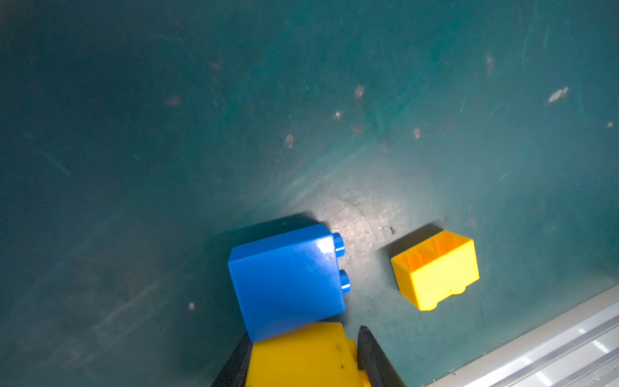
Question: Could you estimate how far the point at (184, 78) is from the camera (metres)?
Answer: Maybe 0.073m.

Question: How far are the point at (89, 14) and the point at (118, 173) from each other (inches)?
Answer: ~1.7in

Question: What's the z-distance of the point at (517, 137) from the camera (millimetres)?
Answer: I'd estimate 104mm.

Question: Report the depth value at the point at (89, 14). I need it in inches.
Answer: I'd estimate 2.6in.

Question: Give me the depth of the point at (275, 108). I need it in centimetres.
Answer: That's 8.1cm.

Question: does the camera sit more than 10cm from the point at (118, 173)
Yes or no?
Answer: no

